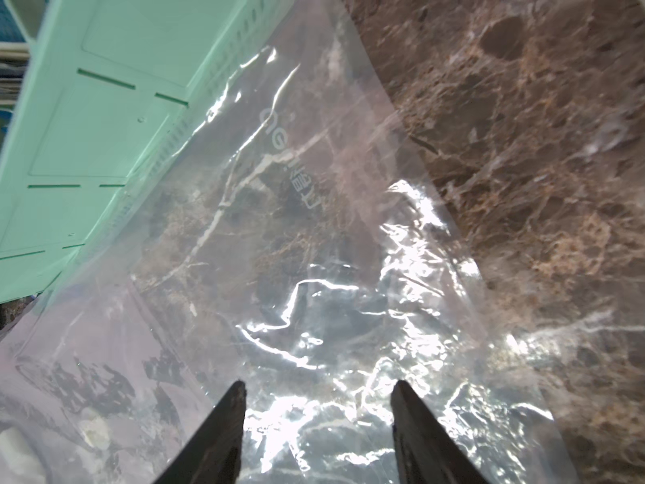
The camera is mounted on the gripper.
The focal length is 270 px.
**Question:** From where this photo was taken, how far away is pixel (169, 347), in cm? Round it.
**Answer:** Its depth is about 25 cm.

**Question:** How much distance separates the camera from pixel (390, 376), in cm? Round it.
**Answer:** It's 17 cm away.

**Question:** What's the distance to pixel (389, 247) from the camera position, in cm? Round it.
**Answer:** That's 15 cm.

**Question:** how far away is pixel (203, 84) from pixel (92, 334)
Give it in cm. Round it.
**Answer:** About 30 cm.

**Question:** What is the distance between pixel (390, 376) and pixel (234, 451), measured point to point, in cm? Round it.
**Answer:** It's about 11 cm.

